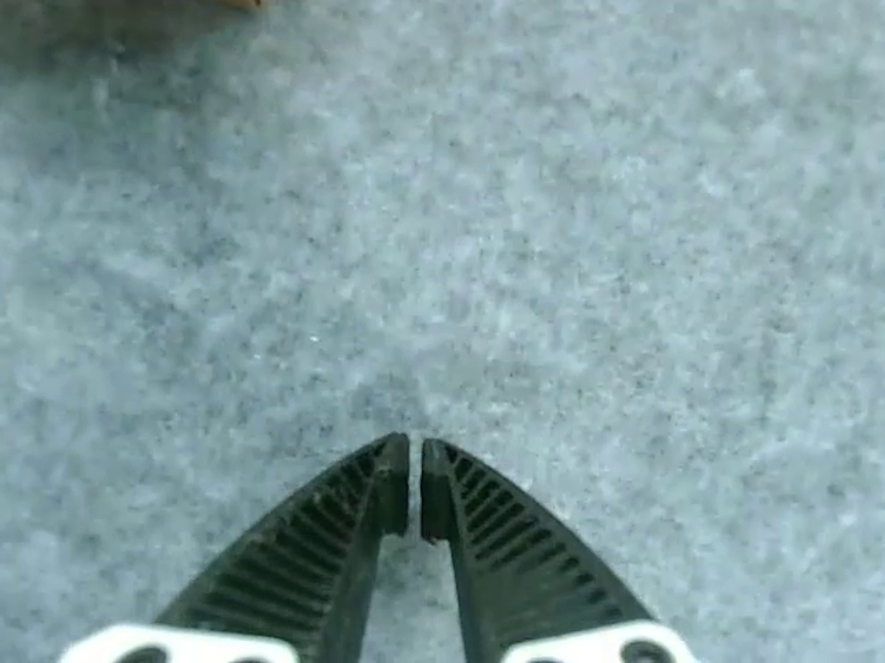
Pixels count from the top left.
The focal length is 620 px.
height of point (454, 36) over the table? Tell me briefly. Measured up from the table, point (454, 36) is at 0.0 centimeters.
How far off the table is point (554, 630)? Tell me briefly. Measured up from the table, point (554, 630) is at 5.9 centimeters.
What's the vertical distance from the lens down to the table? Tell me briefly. The camera is 14.0 centimeters above the table.
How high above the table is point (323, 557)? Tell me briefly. Measured up from the table, point (323, 557) is at 4.5 centimeters.
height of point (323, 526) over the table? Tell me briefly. Measured up from the table, point (323, 526) is at 3.8 centimeters.
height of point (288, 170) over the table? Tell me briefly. Point (288, 170) is 0.0 centimeters above the table.
